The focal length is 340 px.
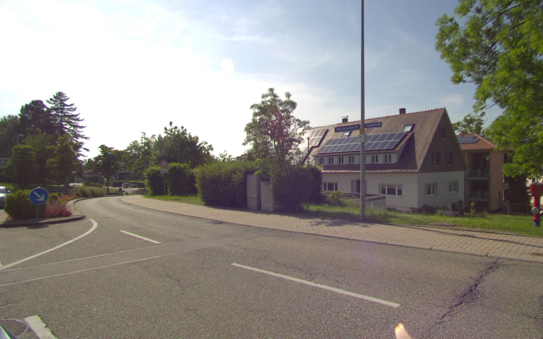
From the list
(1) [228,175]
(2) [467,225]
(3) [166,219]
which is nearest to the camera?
(2) [467,225]

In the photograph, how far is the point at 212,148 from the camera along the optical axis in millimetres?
43161

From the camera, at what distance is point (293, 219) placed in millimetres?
11545

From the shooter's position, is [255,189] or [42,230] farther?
[255,189]

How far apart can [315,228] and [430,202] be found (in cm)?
2831

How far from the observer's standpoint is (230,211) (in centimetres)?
1478

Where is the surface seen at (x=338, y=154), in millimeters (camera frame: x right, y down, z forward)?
(7942, -1669, 39989)

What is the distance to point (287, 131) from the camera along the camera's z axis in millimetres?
14525

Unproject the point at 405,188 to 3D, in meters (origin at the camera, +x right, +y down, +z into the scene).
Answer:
(13.30, 1.78, 33.29)

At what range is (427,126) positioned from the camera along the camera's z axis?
115 ft

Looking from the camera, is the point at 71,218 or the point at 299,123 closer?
the point at 71,218

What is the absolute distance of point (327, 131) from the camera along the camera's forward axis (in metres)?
47.2

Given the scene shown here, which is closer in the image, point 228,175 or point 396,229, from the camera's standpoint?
point 396,229

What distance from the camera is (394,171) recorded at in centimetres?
3376

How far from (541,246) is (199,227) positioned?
863cm

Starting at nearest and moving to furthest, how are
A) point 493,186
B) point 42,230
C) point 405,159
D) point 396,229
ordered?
point 396,229 → point 42,230 → point 405,159 → point 493,186

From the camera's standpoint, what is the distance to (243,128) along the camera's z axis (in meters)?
16.2

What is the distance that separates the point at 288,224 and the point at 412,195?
25621mm

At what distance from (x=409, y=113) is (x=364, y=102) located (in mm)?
30486

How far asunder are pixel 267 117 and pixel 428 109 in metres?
28.1

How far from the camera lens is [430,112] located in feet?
118

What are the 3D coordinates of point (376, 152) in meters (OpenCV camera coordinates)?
(11.22, -1.72, 36.03)

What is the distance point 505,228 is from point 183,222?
33.1ft
